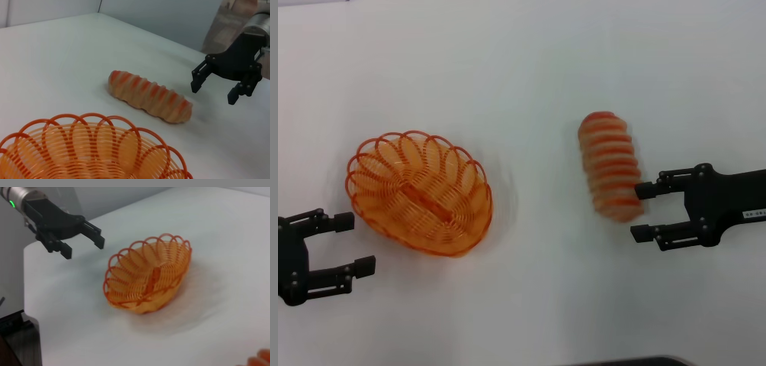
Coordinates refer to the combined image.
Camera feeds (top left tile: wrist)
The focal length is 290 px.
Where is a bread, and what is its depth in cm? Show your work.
Pixel: (150, 96)
Endpoints: (108, 78), (190, 115)
Span in the image = sqrt((190 - 108)^2 + (115 - 78)^2) = 90 px
Physical span: about 14.0 cm
Depth = focal length * physical span / span in the image = 290 * 14.0 / 90 = 45.1 cm
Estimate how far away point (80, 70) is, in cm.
52.2
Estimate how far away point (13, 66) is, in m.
0.466
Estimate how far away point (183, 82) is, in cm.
60.7
